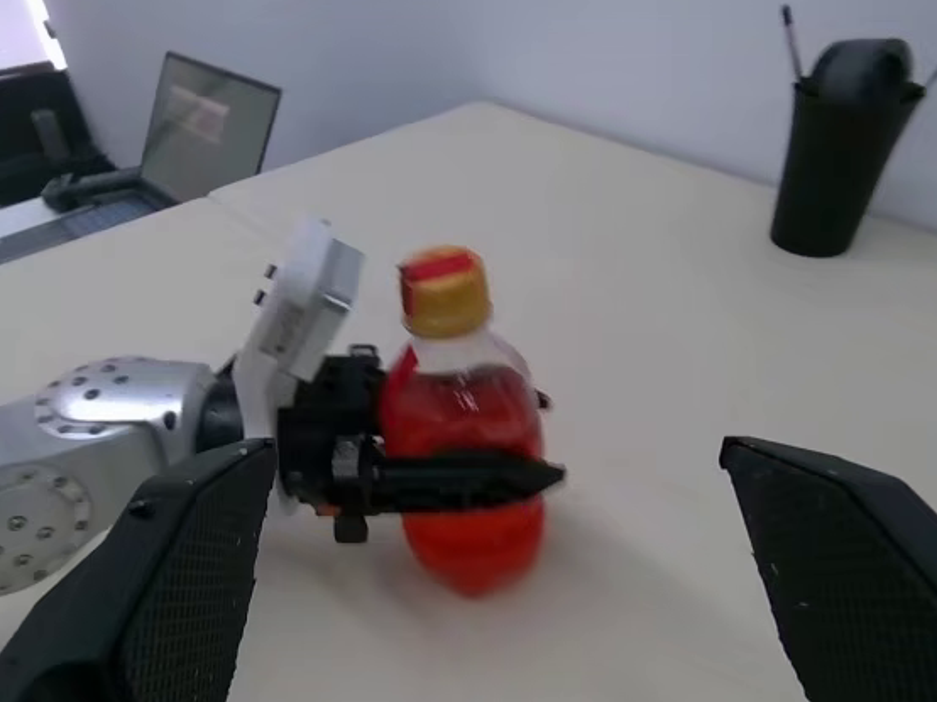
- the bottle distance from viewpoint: 0.240 m.
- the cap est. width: 0.029 m.
